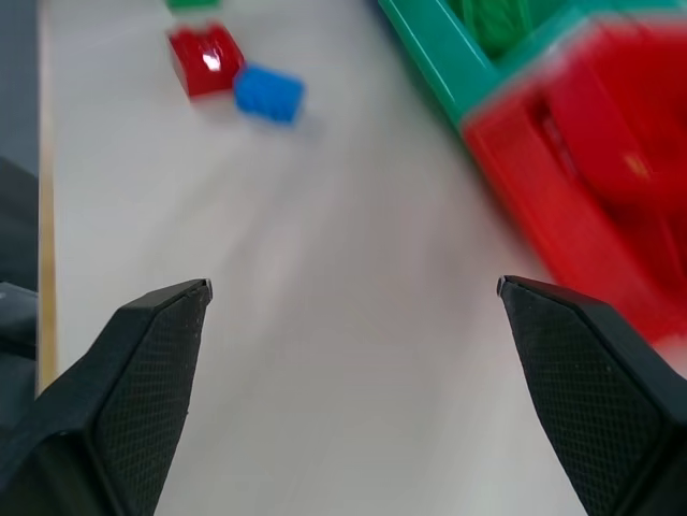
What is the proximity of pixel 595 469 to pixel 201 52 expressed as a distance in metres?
0.23

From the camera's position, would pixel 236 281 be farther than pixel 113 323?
Yes

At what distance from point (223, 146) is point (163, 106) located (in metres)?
0.04

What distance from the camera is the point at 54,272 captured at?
0.17 metres

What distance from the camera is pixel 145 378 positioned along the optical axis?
0.220 ft

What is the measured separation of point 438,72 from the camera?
0.22m

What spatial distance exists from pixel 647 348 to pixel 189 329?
8.3 centimetres

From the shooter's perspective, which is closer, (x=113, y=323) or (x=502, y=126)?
(x=113, y=323)

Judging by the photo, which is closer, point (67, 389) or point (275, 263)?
point (67, 389)

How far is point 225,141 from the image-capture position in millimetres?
224

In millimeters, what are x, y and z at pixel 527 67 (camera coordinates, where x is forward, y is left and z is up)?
(189, -85, 85)

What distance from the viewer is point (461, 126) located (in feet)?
0.71

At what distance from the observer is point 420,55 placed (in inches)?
9.17

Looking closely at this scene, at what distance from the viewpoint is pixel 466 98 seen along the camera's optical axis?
21.2 cm

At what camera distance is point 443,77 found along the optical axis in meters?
0.22

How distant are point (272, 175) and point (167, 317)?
0.15 metres

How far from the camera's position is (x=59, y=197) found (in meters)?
0.19

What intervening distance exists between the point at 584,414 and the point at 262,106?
0.647 feet

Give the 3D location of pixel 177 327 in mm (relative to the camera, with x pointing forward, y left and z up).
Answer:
(82, 31, -14)

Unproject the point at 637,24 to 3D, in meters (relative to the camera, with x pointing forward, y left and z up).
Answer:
(0.170, -0.121, 0.094)

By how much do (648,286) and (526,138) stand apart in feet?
0.26
